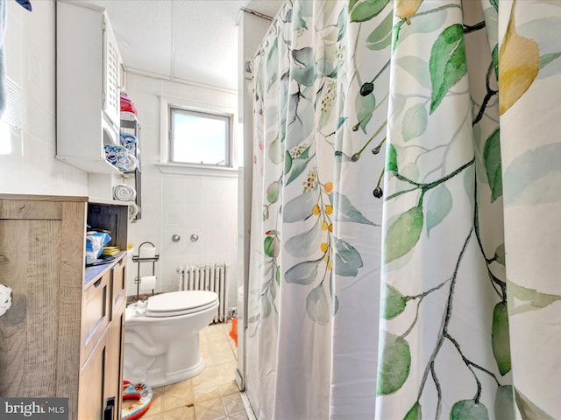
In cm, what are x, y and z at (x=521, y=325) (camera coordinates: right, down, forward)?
(28, 14, 28)

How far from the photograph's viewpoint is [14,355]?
46 cm

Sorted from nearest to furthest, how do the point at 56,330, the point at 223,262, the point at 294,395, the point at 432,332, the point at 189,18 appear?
the point at 432,332 < the point at 56,330 < the point at 294,395 < the point at 189,18 < the point at 223,262

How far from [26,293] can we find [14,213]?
0.52ft

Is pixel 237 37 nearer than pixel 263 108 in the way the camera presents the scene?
No

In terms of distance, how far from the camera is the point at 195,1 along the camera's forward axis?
1359 millimetres

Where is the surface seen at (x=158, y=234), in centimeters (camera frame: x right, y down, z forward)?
(-107, 22, 210)

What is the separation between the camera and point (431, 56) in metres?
0.41

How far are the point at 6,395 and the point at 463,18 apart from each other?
1087 mm

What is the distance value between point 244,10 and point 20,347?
176 cm

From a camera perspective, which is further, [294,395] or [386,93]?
[294,395]

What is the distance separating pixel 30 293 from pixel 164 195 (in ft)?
5.85

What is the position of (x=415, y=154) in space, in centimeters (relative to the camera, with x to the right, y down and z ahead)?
(23, -9, 40)

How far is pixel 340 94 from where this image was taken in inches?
25.0

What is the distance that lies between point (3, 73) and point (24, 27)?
1.60 feet

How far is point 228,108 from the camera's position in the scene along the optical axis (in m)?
2.38

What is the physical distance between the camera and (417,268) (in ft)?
1.27

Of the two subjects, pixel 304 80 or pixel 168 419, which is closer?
pixel 304 80

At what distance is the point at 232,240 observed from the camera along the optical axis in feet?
7.80

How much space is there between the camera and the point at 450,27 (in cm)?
40

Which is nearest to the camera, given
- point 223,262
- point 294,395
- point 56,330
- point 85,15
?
point 56,330

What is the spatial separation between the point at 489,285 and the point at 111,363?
1094 mm

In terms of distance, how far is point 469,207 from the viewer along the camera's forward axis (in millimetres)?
378
